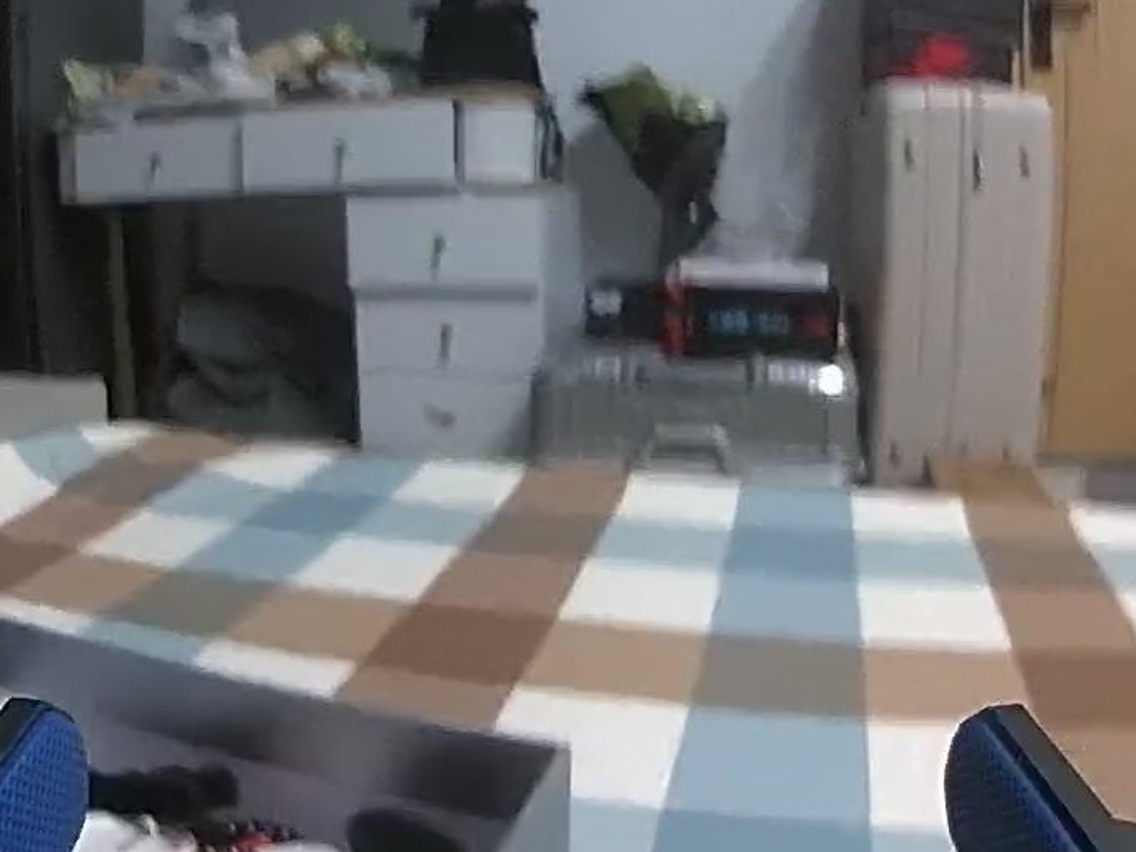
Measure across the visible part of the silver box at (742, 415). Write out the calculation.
Real size ~ 45.9 cm
Edge pixels: (535, 401), (858, 424)
Apparent size = sqrt((858 - 535)**2 + (424 - 401)**2) = 324 px
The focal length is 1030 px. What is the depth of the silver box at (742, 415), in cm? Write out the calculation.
Distance from the camera = focal length * real size / apparent size = 1030 * 45.9 / 324 = 145.9 cm
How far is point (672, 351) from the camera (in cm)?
144.3
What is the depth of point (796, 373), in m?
1.385
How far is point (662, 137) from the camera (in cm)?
180.2
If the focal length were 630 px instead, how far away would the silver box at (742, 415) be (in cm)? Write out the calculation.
Distance from the camera = focal length * real size / apparent size = 630 * 45.9 / 324 = 89.2 cm
